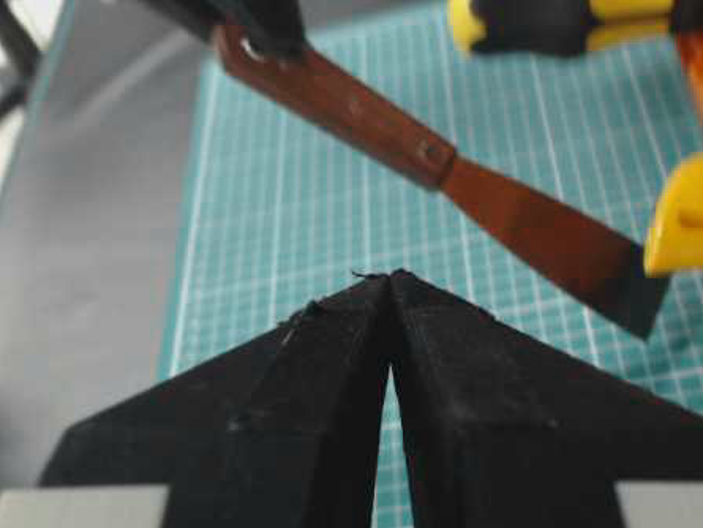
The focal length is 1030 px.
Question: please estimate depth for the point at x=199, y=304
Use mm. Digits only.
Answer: 509

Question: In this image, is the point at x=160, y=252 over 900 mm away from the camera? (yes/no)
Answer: no

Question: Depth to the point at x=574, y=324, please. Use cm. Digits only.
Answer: 43.1

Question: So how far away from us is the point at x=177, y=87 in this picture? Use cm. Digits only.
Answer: 62.9

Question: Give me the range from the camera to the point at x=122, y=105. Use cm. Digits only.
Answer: 63.6

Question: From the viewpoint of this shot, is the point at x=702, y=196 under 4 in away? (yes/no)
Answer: no

